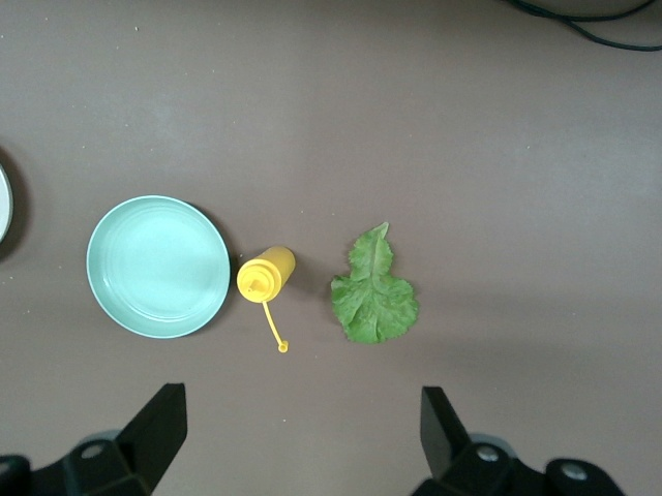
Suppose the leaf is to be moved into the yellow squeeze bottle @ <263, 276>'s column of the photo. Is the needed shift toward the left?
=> Yes.
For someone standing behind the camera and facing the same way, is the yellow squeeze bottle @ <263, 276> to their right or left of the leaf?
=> Left.
